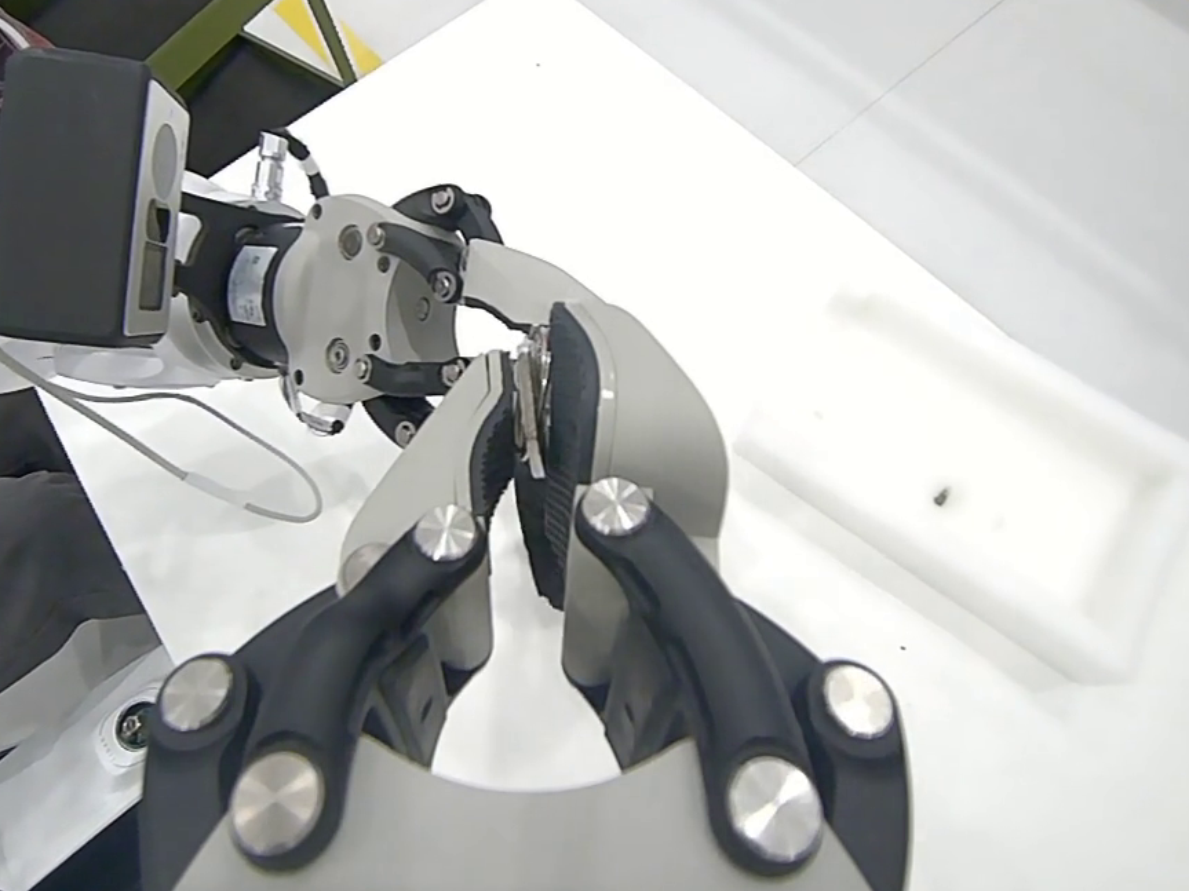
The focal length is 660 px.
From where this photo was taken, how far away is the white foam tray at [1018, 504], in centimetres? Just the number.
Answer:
41.5
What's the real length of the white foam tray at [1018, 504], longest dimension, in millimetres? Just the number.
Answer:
250
